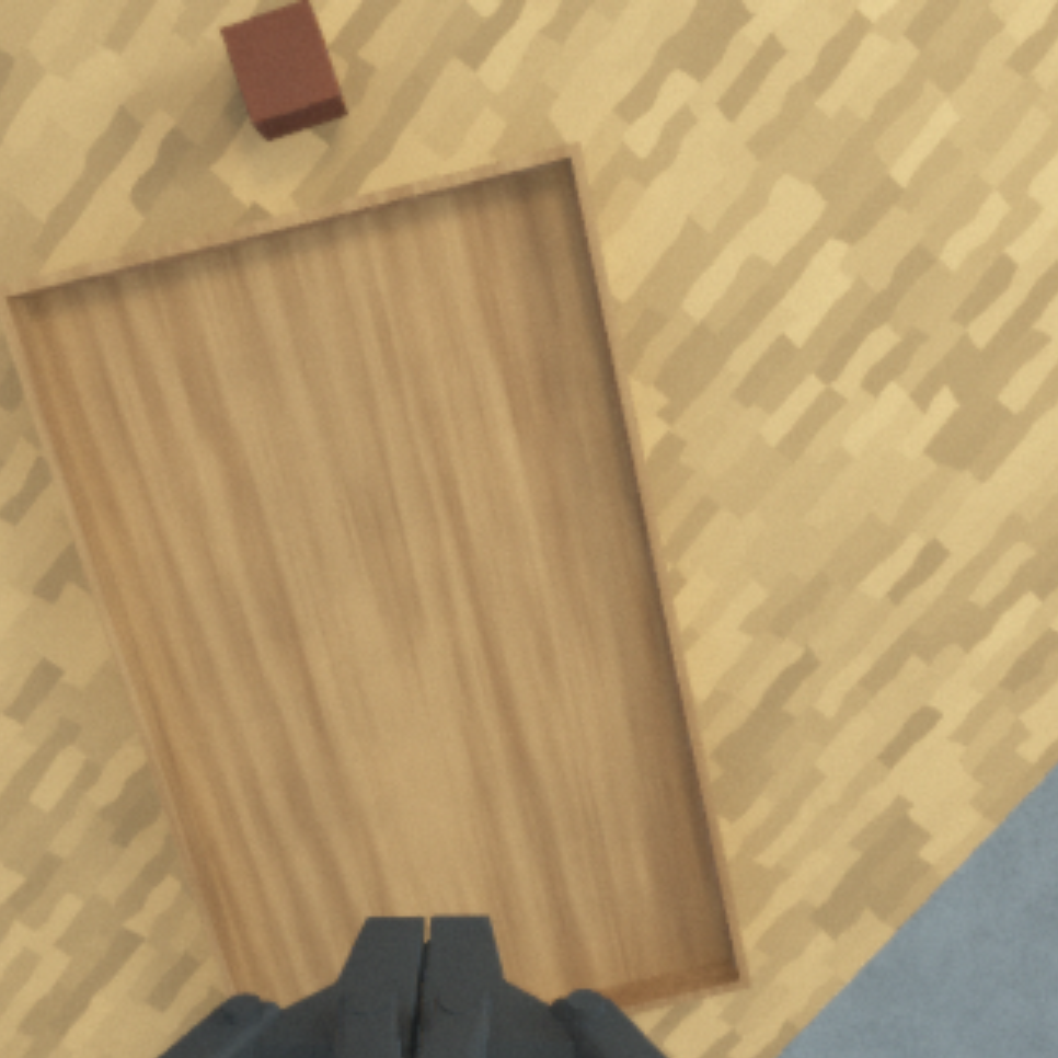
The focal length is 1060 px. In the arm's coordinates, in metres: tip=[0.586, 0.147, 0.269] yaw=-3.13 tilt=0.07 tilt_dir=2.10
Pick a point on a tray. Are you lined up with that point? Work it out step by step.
Tray: at (392, 583)
Spot straight below the gripper: (442, 599)
Error right in the image ≈ -0.017 m
Error up in the image ≈ 0.006 m
Image right, in the arm's axes = (cos(yaw), sin(yaw)) = (cos(-3.13), sin(-3.13)) = (-1.000, -0.012)
Image up, in the arm's axes = (-sin(yaw), cos(yaw)) = (0.012, -1.000)
Move = error right · image right + error up · image up = -0.017 · (-1.000, -0.012) + 0.006 · (0.012, -1.000) = (0.017, -0.006) m
Goal = tip + move = (0.586, 0.147) + (0.017, -0.006) = (0.603, 0.141) m
Distance to move = √(0.017² + (-0.006)²) = 0.018 m
Lined up (within 0.02 m)? 0.018 < 0.02, so yes
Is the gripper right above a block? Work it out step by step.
Block: at (284, 70)
Spot straight below the gripper: (442, 599)
Error right in the image ≈ -0.041 m
Error up in the image ≈ 0.164 m
Image right, in the arm's axes = (cos(yaw), sin(yaw)) = (cos(-3.13), sin(-3.13)) = (-1.000, -0.012)
Image up, in the arm's axes = (-sin(yaw), cos(yaw)) = (0.012, -1.000)
Move = error right · image right + error up · image up = -0.041 · (-1.000, -0.012) + 0.164 · (0.012, -1.000) = (0.043, -0.164) m
Goal = tip + move = (0.586, 0.147) + (0.043, -0.164) = (0.629, -0.017) m
Distance to move = √(0.043² + (-0.164)²) = 0.170 m
Lined up (within 0.02 m)? 0.170 ≥ 0.02, so no
